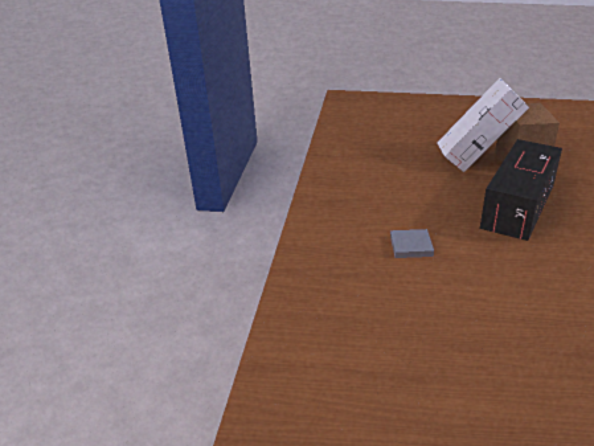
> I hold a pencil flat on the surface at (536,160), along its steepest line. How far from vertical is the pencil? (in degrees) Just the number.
90
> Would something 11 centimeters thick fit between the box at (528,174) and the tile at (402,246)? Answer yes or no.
no
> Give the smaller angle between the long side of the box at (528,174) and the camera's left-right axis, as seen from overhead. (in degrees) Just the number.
60
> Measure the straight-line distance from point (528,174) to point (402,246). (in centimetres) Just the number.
19
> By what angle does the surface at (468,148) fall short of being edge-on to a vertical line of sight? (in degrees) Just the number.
0
